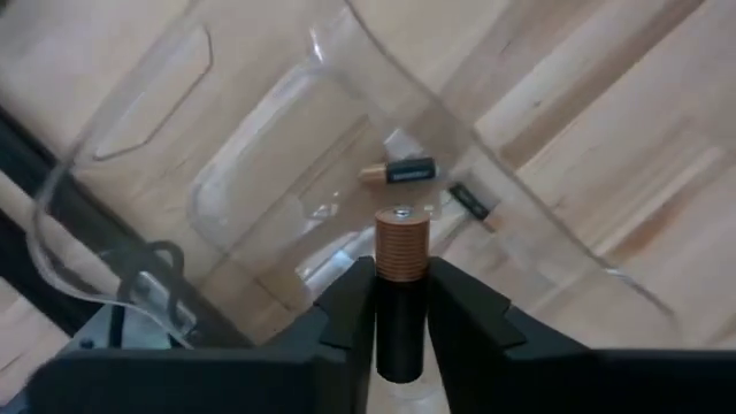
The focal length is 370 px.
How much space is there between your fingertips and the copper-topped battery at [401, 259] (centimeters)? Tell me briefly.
From the fingertips, the distance to the copper-topped battery at [401, 259] comes to 2.1 cm.

